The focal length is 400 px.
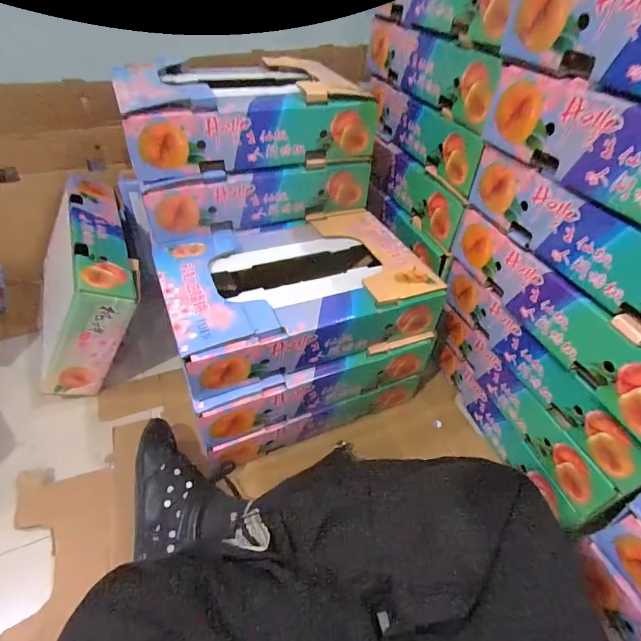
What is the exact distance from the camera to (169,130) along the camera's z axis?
55.7 centimetres

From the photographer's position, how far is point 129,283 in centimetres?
68.7

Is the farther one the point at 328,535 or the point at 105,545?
the point at 105,545

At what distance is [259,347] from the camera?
0.51m

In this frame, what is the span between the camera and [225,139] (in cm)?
59.4

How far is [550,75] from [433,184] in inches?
10.81

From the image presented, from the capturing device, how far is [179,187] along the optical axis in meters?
0.62

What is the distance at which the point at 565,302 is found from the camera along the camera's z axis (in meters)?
0.49

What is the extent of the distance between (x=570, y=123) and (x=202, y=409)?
55.9 centimetres

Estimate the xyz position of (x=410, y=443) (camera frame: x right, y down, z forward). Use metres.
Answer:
(0.171, 0.236, 0.758)

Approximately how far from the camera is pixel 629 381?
1.422 feet

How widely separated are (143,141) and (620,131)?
1.860 feet

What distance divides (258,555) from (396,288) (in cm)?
40.1

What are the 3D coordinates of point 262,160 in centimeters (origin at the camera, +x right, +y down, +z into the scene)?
(-9.2, -25.7, 63.7)

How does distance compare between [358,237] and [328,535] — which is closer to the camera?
[328,535]

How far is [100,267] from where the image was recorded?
667mm

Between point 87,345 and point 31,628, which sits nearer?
point 31,628

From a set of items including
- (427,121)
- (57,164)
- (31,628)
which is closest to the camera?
(31,628)

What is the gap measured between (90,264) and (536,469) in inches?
31.61

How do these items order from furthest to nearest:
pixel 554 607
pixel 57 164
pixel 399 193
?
pixel 57 164 > pixel 399 193 > pixel 554 607

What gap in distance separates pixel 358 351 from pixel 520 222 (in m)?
0.29

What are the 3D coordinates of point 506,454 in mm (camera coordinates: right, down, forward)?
(328, 236, 697)

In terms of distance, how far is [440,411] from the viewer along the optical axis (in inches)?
31.27
